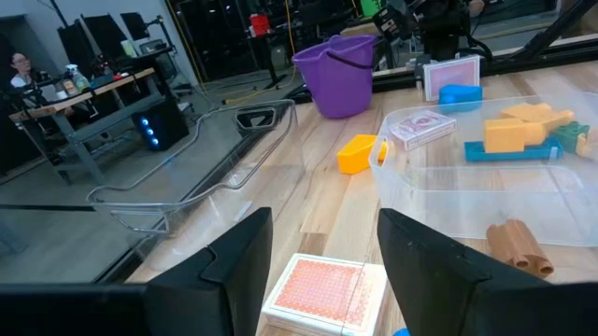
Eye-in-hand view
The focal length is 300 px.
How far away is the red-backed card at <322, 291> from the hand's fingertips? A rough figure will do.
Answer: Roughly 17 cm.
